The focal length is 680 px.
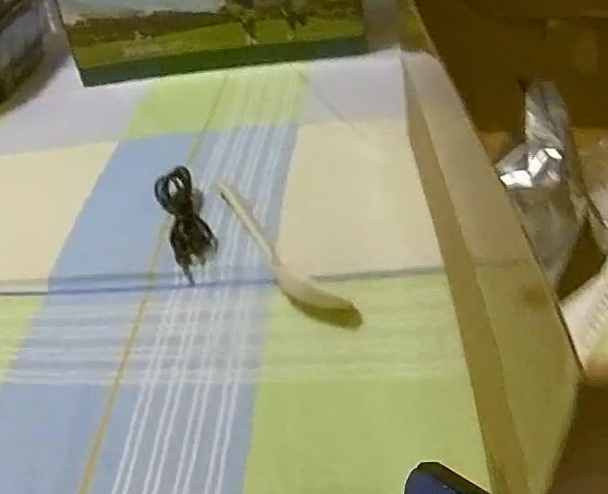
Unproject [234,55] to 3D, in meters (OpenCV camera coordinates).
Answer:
(-0.059, -0.173, 0.609)

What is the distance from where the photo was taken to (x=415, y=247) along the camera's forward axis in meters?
0.40

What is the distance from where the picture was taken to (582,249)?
0.33m

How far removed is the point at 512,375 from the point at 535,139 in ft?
0.55

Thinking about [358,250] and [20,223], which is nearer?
[358,250]

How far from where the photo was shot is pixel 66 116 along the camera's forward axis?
1.932 ft

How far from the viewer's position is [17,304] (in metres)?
0.40

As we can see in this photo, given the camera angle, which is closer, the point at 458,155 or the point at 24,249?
the point at 458,155

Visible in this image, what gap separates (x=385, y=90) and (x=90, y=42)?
0.27m

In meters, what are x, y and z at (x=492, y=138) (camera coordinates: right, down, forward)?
(0.136, -0.077, 0.479)

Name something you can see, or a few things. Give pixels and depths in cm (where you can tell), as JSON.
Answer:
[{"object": "pale plastic spoon", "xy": [301, 286], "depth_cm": 38.5}, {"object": "open cardboard box", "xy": [504, 254], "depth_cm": 22.3}, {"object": "silver pouch", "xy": [541, 161], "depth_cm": 33.9}, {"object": "coiled black cable", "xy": [184, 221]}]

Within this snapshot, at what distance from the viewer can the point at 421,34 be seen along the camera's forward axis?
0.33 m

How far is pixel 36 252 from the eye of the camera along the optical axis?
1.444 feet

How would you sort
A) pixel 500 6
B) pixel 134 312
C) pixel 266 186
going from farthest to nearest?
pixel 266 186 > pixel 500 6 > pixel 134 312

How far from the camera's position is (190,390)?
33.7 cm

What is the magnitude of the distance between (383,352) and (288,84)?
307 mm

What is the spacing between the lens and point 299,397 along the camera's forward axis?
328mm

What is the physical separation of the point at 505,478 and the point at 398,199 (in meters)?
0.23
